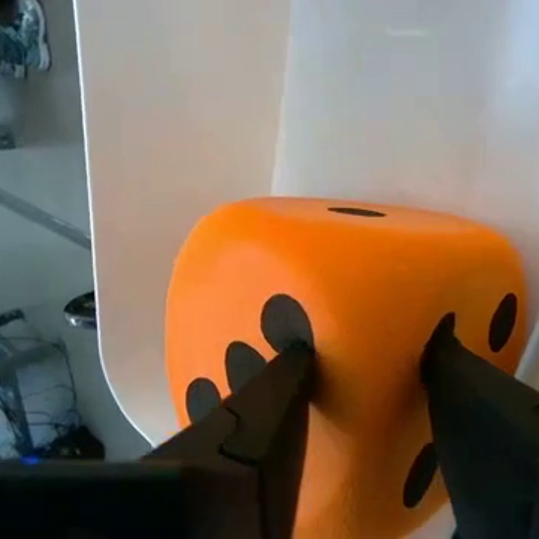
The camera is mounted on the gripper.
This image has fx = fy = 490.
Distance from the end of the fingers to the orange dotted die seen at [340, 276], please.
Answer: It measures 2.5 centimeters.
